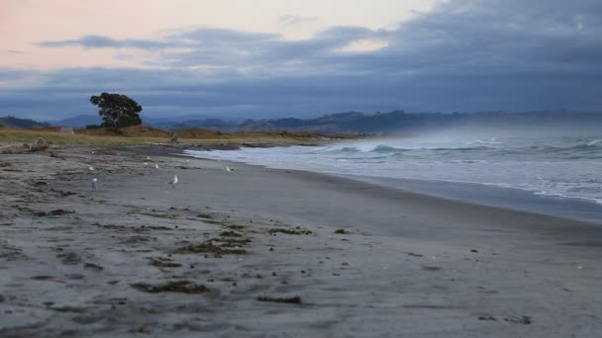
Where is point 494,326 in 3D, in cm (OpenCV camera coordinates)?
(136, 111, 409)

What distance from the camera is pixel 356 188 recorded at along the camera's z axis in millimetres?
16781

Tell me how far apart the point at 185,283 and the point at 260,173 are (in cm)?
1716

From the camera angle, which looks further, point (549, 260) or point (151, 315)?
point (549, 260)

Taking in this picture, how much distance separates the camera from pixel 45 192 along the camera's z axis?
11320 mm

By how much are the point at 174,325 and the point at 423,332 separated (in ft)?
5.40

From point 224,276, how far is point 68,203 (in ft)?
18.6

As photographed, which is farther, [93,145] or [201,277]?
[93,145]

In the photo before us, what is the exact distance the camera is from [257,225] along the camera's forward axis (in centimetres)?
861

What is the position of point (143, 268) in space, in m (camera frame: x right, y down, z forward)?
(-1.42, 0.89, 5.22)

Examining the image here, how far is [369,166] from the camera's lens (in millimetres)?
28328

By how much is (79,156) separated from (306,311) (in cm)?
2375

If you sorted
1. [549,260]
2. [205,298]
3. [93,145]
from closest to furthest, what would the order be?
[205,298] → [549,260] → [93,145]

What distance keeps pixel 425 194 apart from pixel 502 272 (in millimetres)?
9430

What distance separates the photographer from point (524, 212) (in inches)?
459

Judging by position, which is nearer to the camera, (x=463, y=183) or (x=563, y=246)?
(x=563, y=246)

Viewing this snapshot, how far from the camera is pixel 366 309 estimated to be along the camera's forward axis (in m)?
4.34

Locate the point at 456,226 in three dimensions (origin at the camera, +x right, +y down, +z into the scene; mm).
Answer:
(2673, 993, 9977)

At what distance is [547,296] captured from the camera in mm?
5000

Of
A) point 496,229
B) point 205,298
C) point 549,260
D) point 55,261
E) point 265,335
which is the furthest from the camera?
point 496,229

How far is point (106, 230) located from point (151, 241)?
89 cm

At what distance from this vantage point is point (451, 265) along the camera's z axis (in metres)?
6.14

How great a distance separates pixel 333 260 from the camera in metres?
6.04
